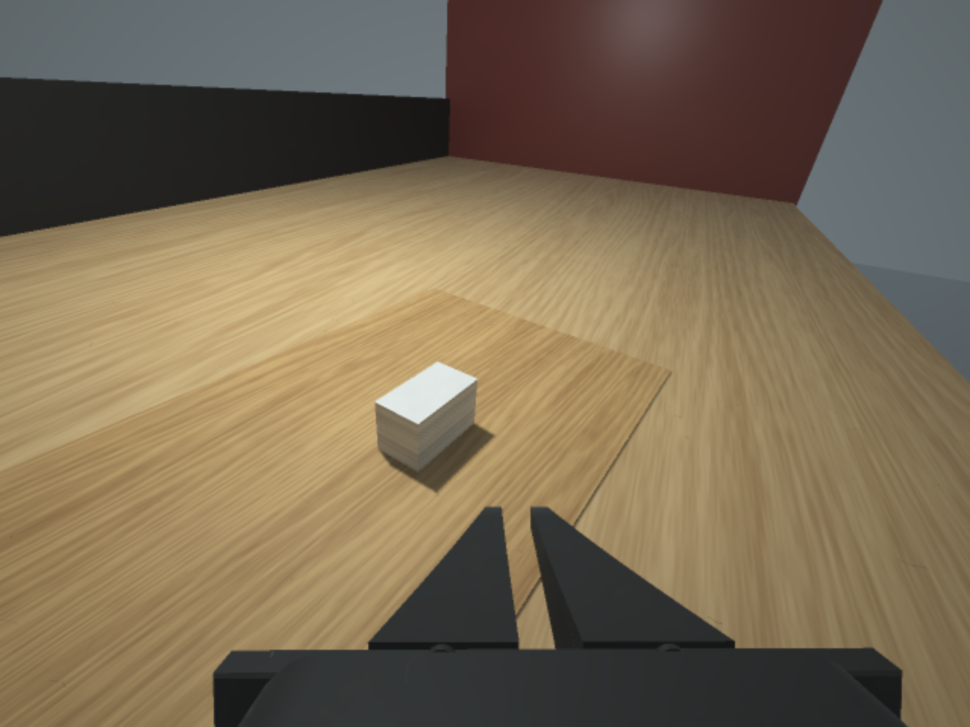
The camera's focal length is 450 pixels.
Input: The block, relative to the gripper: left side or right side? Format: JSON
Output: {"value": "left"}
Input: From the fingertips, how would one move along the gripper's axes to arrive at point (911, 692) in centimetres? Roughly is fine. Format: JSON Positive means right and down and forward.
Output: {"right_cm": 18, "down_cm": 10, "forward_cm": 4}
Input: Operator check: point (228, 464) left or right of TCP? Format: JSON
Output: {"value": "left"}
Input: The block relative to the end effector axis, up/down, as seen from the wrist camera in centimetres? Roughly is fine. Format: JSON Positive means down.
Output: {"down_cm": -2}
